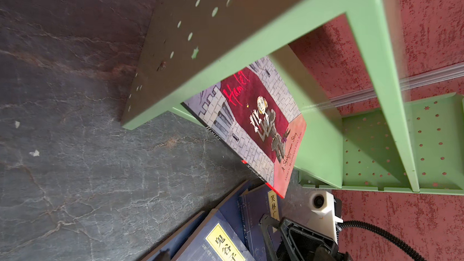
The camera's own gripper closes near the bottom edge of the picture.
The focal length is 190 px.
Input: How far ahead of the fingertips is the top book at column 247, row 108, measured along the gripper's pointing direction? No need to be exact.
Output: The top book at column 247, row 108 is 0.16 m ahead.
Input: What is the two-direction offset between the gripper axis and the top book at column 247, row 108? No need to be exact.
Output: It's 0.01 m right and 0.03 m up.
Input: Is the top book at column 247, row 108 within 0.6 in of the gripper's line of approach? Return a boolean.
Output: false
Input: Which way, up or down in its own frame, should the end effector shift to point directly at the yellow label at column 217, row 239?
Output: The gripper should go down.
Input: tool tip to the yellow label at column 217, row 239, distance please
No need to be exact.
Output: approx 0.23 m
